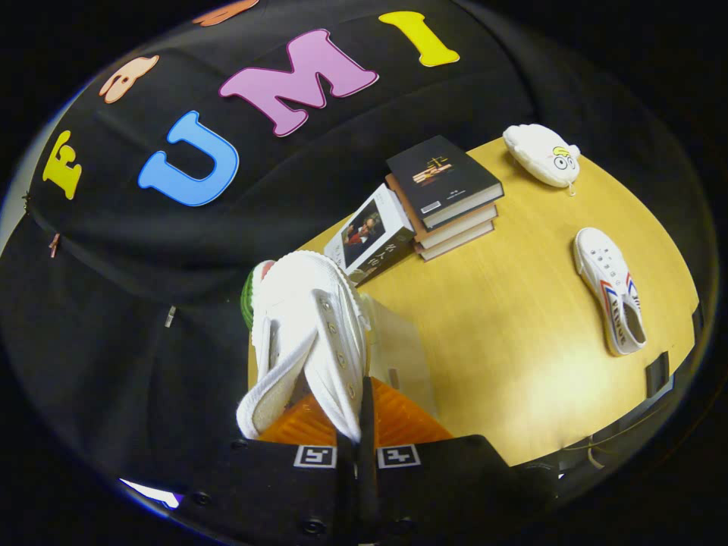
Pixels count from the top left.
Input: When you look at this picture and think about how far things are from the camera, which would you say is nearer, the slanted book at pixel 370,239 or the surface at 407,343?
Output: the surface at 407,343
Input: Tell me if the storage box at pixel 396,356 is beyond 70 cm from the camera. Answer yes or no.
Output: no
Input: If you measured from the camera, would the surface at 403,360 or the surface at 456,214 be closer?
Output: the surface at 403,360
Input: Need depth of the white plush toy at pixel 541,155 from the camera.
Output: 35.8 cm
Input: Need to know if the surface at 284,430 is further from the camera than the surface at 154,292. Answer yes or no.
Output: no
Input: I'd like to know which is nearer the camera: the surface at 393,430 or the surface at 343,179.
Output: the surface at 393,430
